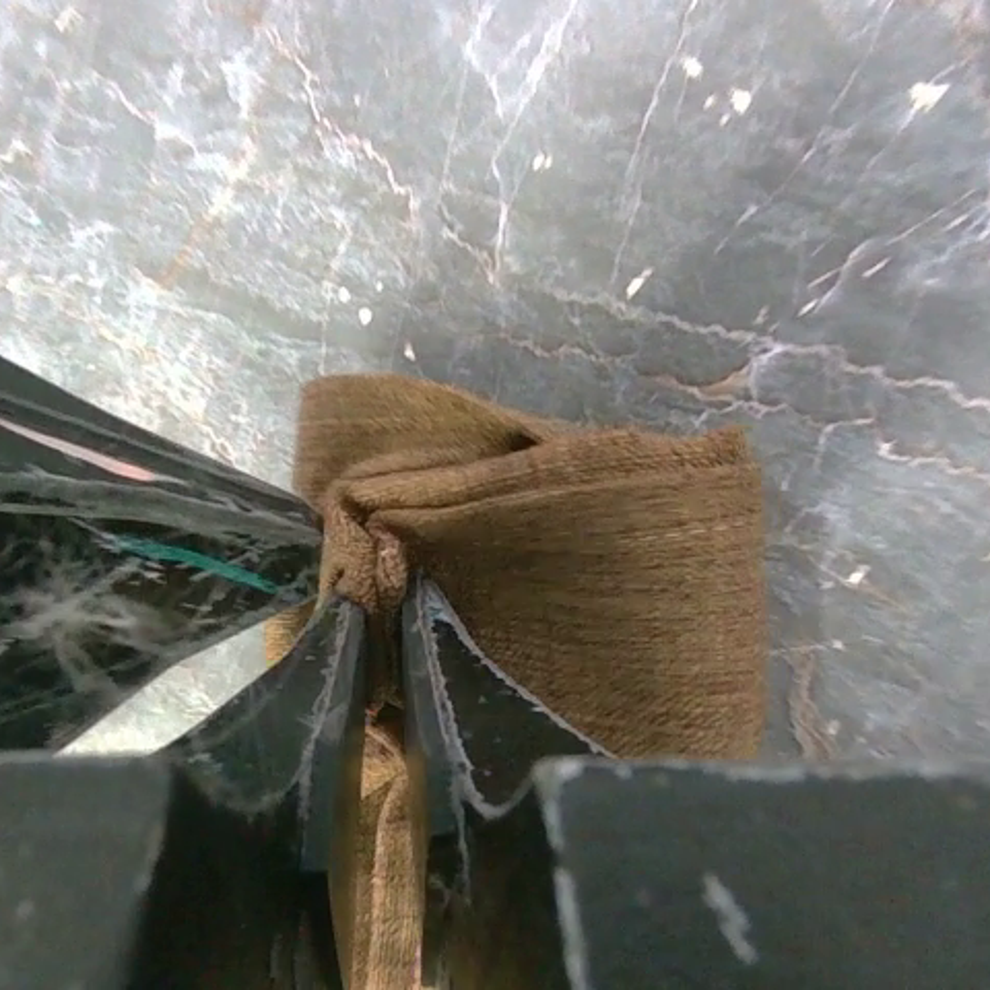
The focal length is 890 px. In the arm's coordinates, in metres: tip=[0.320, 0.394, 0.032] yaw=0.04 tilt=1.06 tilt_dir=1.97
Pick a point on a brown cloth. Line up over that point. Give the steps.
Brown cloth: pixel (582, 531)
Going straight down, the gripper lands at: (448, 594)
Error right in the image ≈ 0.035 m
Error up in the image ≈ 0.011 m
Image right, in the arm's axes = (cos(yaw), sin(yaw)) = (cos(0.04), sin(0.04)) = (0.999, 0.040)
Image up, in the arm's axes = (-sin(yaw), cos(yaw)) = (-0.040, 0.999)
Move = error right * image right + error up * image up = 0.035 * (0.999, 0.040) + 0.011 * (-0.040, 0.999) = (0.035, 0.012) m
New position = tip + move = (0.320, 0.394) + (0.035, 0.012) = (0.355, 0.406) m
Distance to move = sqrt(0.035^2 + 0.012^2) = 0.037 m
Lined up before the move (within 0.02 m)? 0.037 >= 0.02, so no
